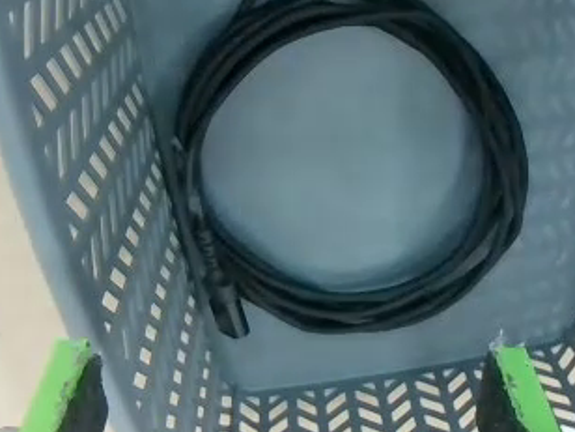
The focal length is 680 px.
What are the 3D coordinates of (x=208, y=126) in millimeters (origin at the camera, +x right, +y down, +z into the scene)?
(-33, -36, 275)

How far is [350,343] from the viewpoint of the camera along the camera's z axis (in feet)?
1.165

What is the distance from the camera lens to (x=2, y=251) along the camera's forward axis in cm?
32.5

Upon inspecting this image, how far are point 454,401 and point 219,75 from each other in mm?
209

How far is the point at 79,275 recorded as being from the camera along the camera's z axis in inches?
7.40

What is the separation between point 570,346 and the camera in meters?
0.355

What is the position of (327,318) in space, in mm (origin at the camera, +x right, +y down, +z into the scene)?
(19, 49, 325)

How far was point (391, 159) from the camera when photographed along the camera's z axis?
301mm

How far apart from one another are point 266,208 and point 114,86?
0.100m

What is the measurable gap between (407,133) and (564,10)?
0.289 feet

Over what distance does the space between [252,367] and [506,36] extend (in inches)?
8.35

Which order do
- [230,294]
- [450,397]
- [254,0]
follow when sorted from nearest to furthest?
1. [254,0]
2. [230,294]
3. [450,397]

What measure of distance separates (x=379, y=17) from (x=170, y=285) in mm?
139

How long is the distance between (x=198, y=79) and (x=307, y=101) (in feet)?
0.159

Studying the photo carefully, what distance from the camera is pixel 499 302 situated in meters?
0.346

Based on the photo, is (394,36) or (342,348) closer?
(394,36)

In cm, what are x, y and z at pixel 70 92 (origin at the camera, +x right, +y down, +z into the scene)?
(-6.5, -3.5, 19.3)

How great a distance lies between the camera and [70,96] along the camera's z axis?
192mm

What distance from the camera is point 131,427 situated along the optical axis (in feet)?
0.698

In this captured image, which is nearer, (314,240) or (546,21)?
(546,21)

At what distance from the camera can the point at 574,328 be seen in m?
0.356

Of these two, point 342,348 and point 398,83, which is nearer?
point 398,83

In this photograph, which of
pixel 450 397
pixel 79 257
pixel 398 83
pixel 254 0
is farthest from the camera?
pixel 450 397
